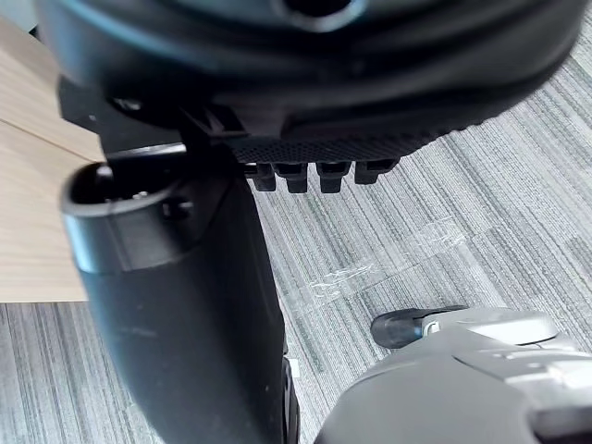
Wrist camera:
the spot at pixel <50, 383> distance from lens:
764 mm
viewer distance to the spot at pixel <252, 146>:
67 mm
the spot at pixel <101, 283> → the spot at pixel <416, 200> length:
642 mm
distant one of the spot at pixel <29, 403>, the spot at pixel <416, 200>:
The spot at pixel <29, 403>
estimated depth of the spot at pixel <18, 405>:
783 mm
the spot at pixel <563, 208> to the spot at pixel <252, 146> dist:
712 mm
